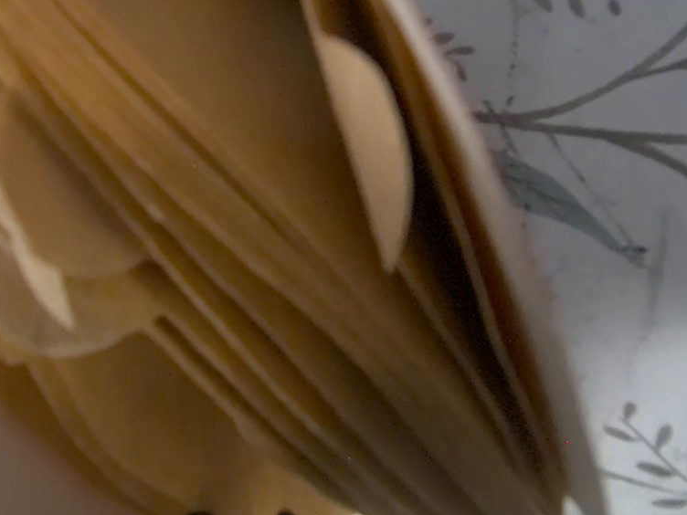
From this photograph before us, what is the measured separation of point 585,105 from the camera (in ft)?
0.448

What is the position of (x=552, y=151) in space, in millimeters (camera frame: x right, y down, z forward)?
(43, -22, 139)

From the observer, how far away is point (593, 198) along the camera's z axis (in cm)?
13.9

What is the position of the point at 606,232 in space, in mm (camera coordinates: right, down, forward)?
(53, -6, 139)

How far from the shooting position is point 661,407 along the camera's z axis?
0.464ft

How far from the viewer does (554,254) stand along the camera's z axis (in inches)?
5.57

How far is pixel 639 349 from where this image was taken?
141 mm

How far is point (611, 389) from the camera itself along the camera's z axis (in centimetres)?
14.3

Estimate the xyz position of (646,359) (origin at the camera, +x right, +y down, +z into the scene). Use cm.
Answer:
(6.0, 1.9, 14.1)

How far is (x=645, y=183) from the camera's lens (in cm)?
13.7

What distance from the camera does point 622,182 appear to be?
13.7 cm

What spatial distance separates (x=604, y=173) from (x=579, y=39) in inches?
1.05

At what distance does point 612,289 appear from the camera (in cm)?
14.0
